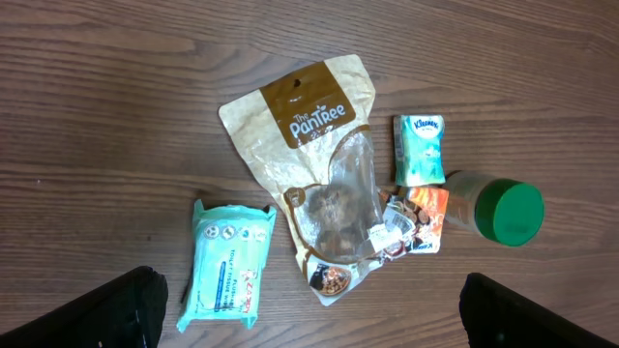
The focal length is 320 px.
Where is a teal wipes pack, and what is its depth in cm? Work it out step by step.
Location: (233, 227)
Edges: (219, 319), (235, 206)
Size in pixels = sqrt((235 - 219)^2 + (319 - 206)^2) = 114 px
Physical size: about 10.8 cm
Distance = focal length * physical size / size in pixels = 320 * 10.8 / 114 = 30.3 cm
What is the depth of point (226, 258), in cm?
29.2
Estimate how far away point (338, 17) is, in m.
0.314
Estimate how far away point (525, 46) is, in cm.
38.3
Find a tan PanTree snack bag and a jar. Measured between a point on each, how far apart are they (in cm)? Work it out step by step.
Tan PanTree snack bag: at (295, 124), depth: about 28.5 cm
Jar: at (495, 206), depth: about 30.0 cm
Gap across the image: about 20.6 cm
Depth gap = 30.0 - 28.5 = 1.5 cm
Total distance = sqrt(gap across the image^2 + depth gap^2) = sqrt(20.6^2 + 1.5^2) = 20.7 cm
